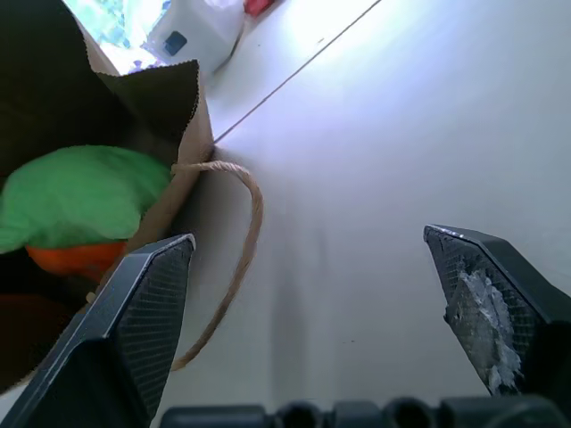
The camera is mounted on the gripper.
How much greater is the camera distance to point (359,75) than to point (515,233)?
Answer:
0.102 m
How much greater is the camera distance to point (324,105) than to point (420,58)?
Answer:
0.037 m
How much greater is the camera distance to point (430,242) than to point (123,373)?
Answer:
0.039 m
